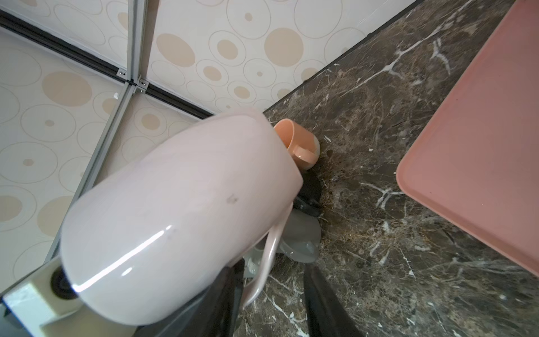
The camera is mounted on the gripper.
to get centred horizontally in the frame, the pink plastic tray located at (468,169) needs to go left.
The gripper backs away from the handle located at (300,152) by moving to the left.
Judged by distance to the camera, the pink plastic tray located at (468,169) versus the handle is closer.
